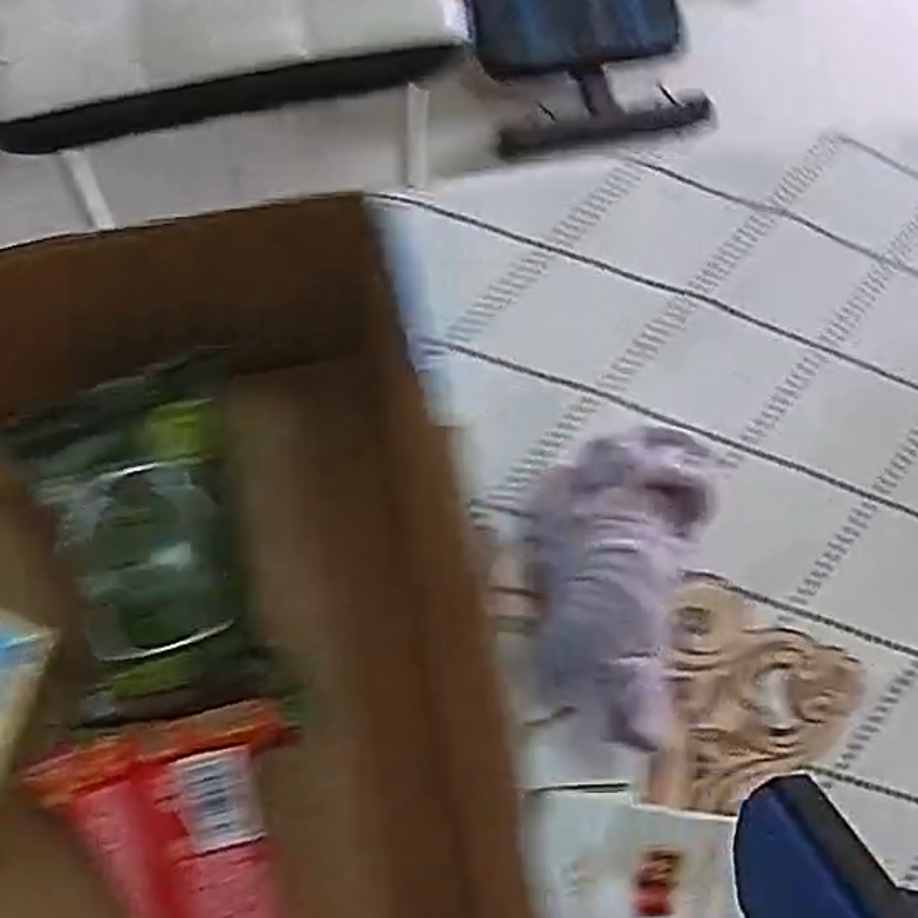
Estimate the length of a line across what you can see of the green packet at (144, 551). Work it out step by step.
True size ≈ 11.5 cm
Edges: (108, 380), (179, 715)
Size in pixels = √((179 - 108)² + (715 - 380)²) = 342 px
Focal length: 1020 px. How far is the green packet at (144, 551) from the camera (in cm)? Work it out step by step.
Depth = focal length · true size / size in pixels = 1020 · 11.5 / 342 = 34.3 cm
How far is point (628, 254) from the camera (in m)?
0.411
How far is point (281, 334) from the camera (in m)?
0.361
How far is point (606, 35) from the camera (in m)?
1.206
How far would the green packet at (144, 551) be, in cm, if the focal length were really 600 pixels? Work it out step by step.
Depth = focal length · true size / size in pixels = 600 · 11.5 / 342 = 20.2 cm
